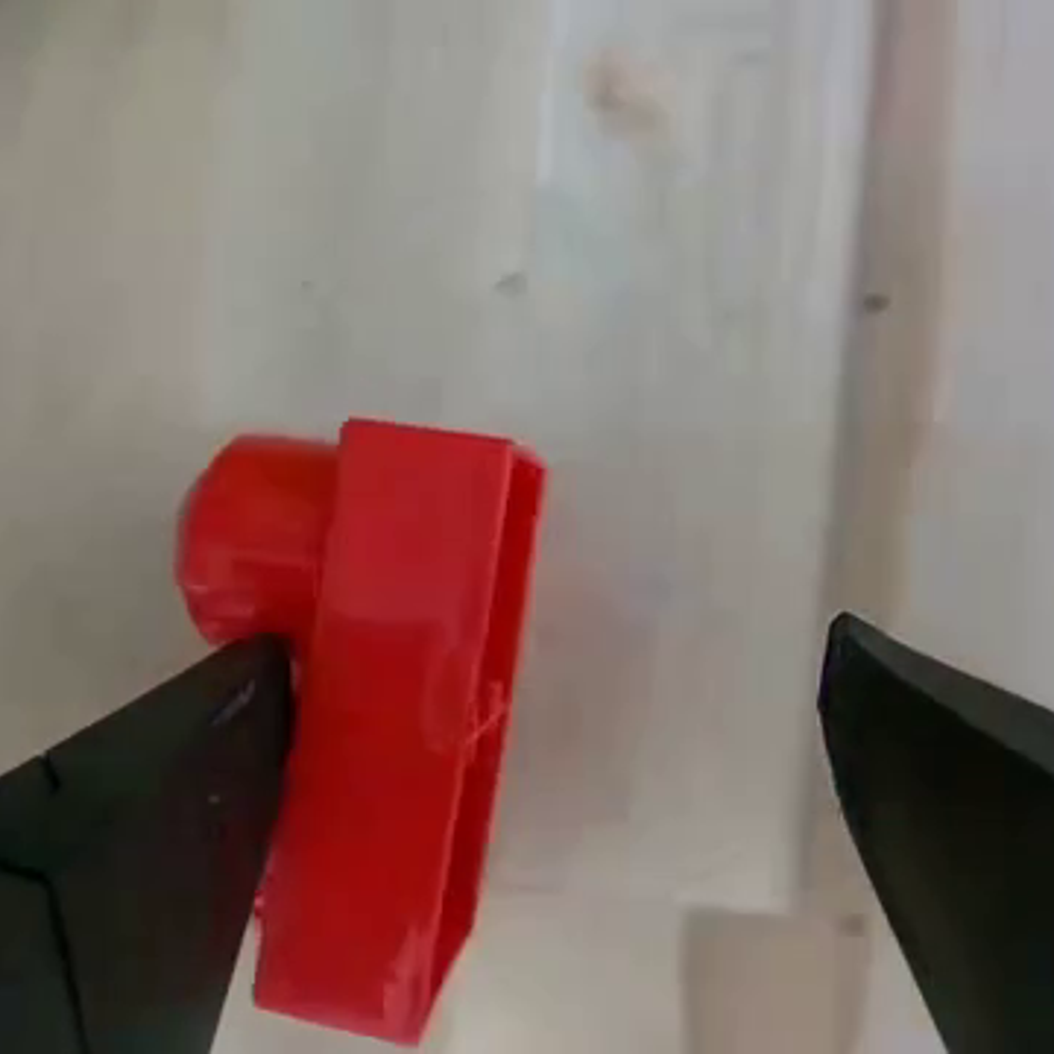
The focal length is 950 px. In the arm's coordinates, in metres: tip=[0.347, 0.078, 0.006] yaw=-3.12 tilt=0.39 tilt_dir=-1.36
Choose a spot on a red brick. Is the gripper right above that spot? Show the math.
Red brick: pixel (373, 765)
Going straight down, the gripper lands at: (573, 652)
Error right in the image ≈ -0.021 m
Error up in the image ≈ -0.007 m
Image right, in the arm's axes = (cos(yaw), sin(yaw)) = (cos(-3.12), sin(-3.12)) = (-1.000, -0.022)
Image up, in the arm's axes = (-sin(yaw), cos(yaw)) = (0.022, -1.000)
Move = error right * image right + error up * image up = -0.021 * (-1.000, -0.022) + (-0.007) * (0.022, -1.000) = (0.021, 0.007) m
New position = tip + move = (0.347, 0.078) + (0.021, 0.007) = (0.368, 0.085) m
Distance to move = sqrt(0.021^2 + 0.007^2) = 0.022 m
Lined up (within 0.02 m)? 0.022 >= 0.02, so no
